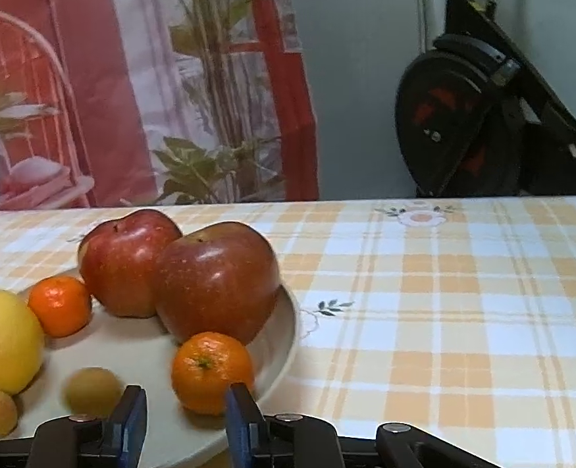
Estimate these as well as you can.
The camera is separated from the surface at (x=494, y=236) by 33.3 centimeters.
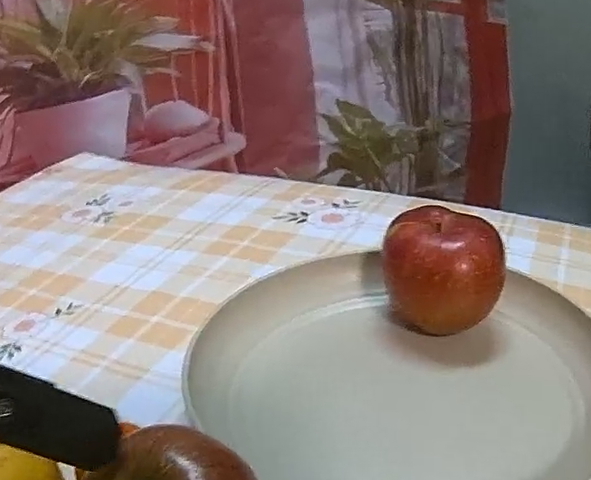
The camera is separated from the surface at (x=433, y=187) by 102.3 centimeters.
